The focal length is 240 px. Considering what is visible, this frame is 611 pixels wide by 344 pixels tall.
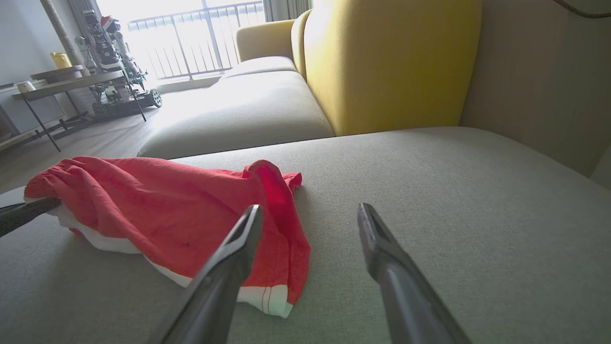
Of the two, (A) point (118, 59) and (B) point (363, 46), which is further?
(A) point (118, 59)

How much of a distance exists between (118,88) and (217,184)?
111.66 inches

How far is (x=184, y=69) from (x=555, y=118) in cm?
354.5

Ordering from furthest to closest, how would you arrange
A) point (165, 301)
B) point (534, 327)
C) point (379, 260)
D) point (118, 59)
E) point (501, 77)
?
point (118, 59)
point (501, 77)
point (165, 301)
point (534, 327)
point (379, 260)

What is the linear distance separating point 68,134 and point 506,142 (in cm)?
294.3

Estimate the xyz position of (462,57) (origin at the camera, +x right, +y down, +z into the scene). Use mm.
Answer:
(316, -229, 466)

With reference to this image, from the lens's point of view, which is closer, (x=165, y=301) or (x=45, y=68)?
(x=165, y=301)

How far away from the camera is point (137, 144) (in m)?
1.63

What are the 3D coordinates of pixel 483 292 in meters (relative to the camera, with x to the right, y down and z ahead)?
(0.135, 0.092, 0.176)

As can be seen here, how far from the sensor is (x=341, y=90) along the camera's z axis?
0.56m

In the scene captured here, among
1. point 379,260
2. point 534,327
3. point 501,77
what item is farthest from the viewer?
point 501,77

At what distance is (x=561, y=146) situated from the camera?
1.297 ft

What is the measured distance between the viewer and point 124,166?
26.6 centimetres

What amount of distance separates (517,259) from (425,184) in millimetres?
117

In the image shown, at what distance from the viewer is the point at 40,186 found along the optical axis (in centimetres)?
23.1

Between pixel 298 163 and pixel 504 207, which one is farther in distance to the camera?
pixel 298 163

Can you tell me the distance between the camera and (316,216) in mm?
260

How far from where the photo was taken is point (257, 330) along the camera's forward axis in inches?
6.61

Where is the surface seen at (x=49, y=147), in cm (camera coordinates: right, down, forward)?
(-206.0, -19.6, 180.2)

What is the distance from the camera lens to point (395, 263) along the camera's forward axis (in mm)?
79

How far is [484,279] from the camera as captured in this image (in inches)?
7.22

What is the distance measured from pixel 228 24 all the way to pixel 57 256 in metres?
3.27

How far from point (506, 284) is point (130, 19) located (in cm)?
386.8
